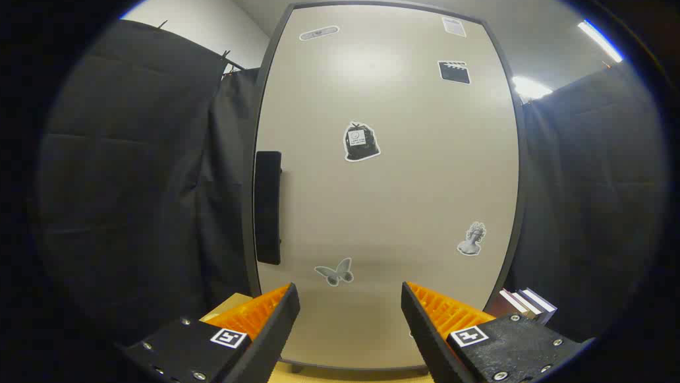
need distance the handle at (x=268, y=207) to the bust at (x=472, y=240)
Approximately 0.248 metres.

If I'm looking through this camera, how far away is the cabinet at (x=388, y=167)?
That's 0.235 metres.

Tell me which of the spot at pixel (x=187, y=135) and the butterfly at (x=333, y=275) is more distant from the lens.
Looks like the spot at pixel (x=187, y=135).

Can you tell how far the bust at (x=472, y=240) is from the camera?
0.227 metres, roughly.

